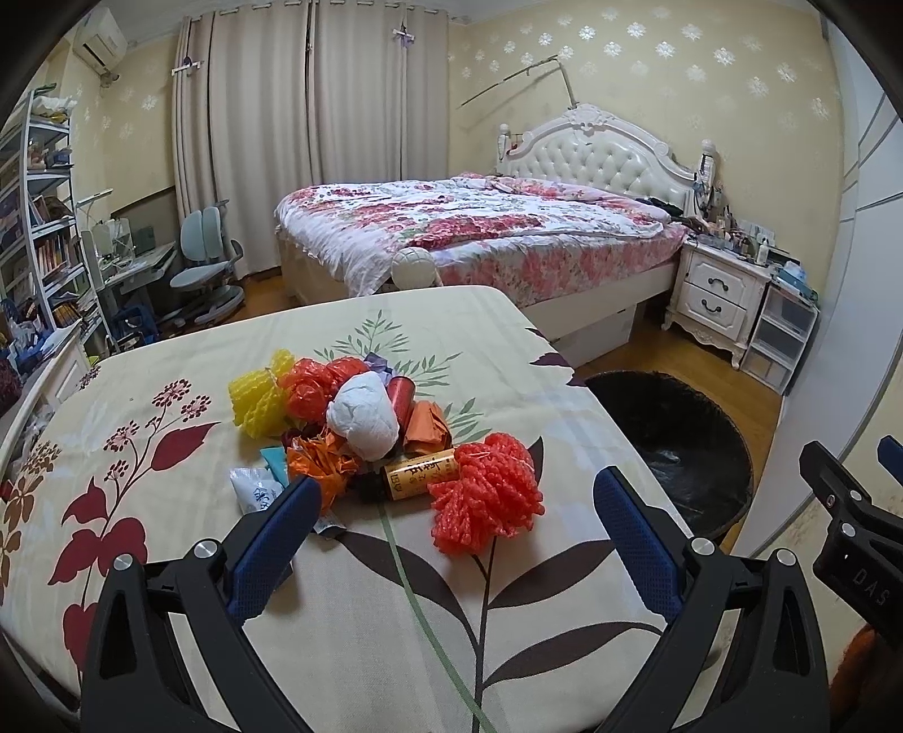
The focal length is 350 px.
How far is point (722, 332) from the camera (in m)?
1.44
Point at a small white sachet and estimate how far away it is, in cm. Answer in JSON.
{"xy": [254, 491], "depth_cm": 18.8}
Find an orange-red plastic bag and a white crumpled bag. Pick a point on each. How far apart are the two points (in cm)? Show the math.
Orange-red plastic bag: pixel (311, 389), depth ≈ 23.1 cm
White crumpled bag: pixel (362, 415), depth ≈ 20.2 cm
Offset across the image ≈ 4.8 cm
Depth offset = 23.1 - 20.2 = 2.9 cm
Straight-line distance = sqrt(offset across the image^2 + depth offset^2) = sqrt(4.8^2 + 2.9^2) = 5.6 cm
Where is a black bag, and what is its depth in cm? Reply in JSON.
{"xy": [678, 451], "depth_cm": 43.6}
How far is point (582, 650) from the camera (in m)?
0.13
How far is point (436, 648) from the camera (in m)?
0.14
